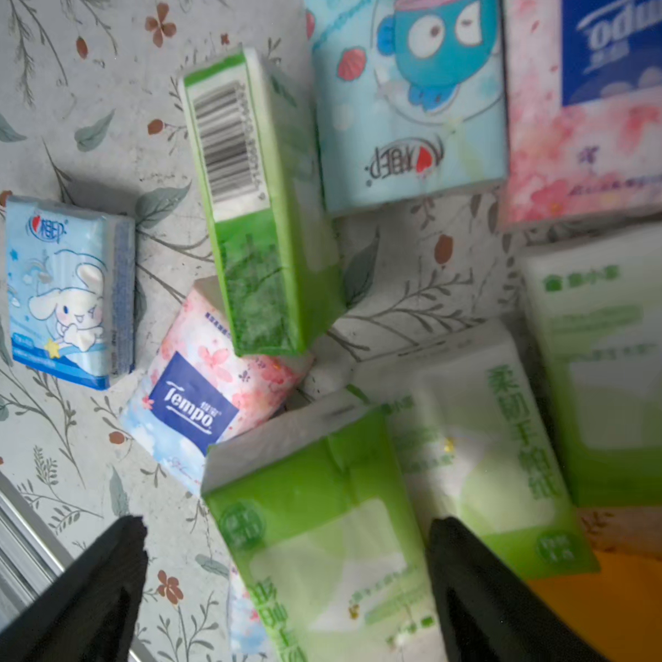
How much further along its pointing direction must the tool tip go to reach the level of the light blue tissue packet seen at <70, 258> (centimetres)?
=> It's 8.8 centimeters.
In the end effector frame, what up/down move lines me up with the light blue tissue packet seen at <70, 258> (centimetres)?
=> 4.1 centimeters up in the wrist view.
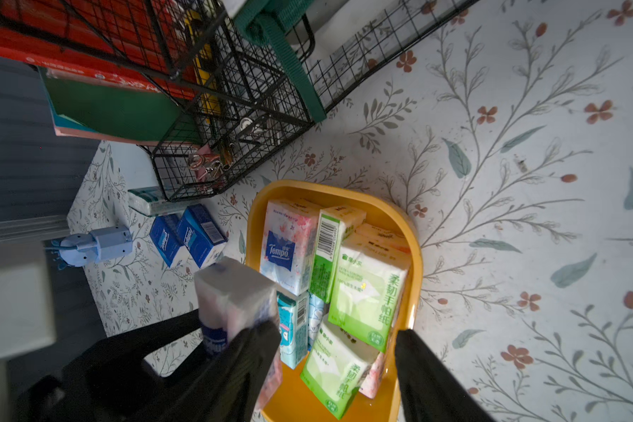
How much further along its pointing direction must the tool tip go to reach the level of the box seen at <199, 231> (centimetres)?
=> It's 23.1 centimeters.
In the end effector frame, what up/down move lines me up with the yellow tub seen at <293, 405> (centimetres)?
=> 21.7 centimeters down in the wrist view.
